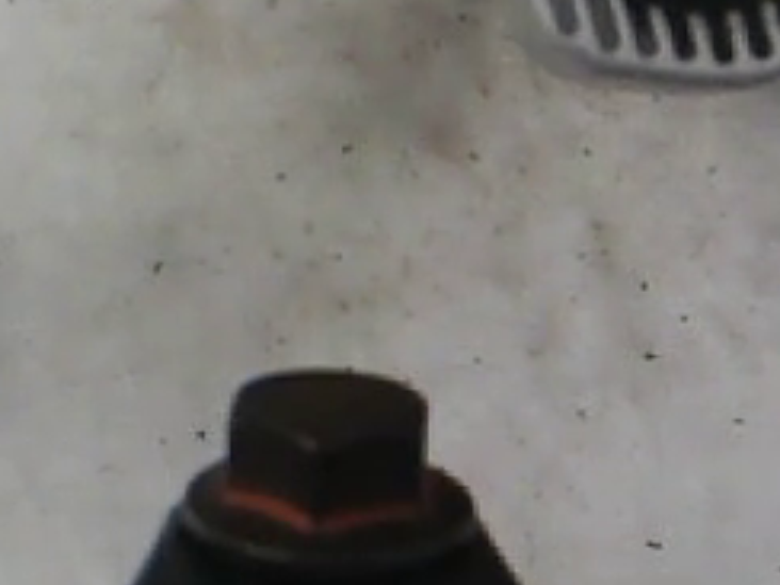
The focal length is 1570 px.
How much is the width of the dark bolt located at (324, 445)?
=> around 1.3 cm
